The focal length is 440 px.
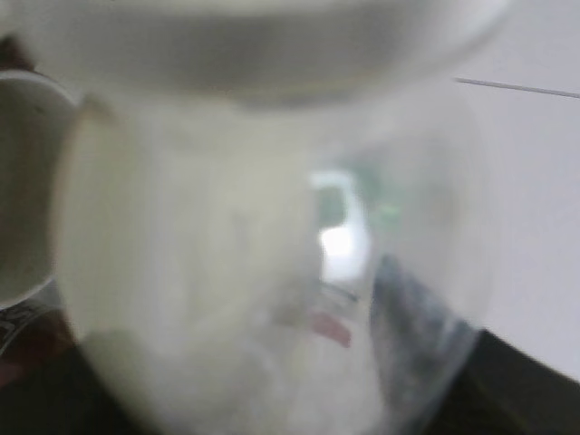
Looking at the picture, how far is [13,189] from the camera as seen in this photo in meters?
0.171

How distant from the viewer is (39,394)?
0.216ft

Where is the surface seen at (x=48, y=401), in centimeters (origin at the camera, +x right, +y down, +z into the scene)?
(-3.5, 2.9, 6.4)

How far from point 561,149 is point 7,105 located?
1.047 ft

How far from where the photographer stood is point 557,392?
0.065 metres

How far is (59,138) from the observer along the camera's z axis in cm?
16.9

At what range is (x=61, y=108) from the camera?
6.22 inches

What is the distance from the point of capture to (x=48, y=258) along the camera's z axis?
15.9 centimetres

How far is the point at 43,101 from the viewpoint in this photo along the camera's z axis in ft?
0.520

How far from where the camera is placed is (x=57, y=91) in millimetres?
151

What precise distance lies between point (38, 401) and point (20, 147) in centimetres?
13.8

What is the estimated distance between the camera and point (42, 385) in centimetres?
6.8

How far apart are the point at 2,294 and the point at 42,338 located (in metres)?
0.042

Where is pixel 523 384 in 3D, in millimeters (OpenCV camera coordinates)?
(35, 27, 67)

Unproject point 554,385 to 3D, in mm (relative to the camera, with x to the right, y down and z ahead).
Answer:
(39, 27, 66)
